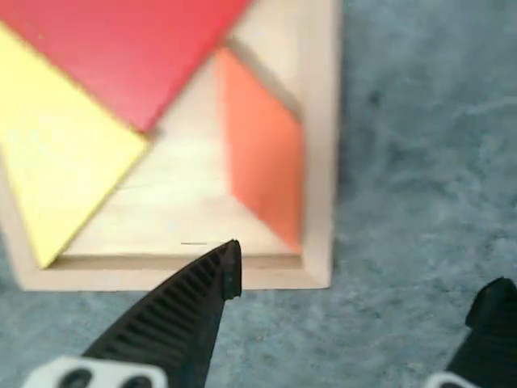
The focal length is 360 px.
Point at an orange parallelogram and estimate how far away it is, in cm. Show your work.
Position in the image: (263, 153)
Endpoints: (227, 152), (303, 149)
Span in pixels = √((303 − 227)² + (152 − 149)²) = 76 px
Real span ≈ 2.7 cm
Depth = focal length × real span ÷ span in pixels = 360 × 2.7 ÷ 76 = 12.8 cm
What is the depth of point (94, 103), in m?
0.12
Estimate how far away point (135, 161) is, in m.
0.13
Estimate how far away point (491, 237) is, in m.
0.15
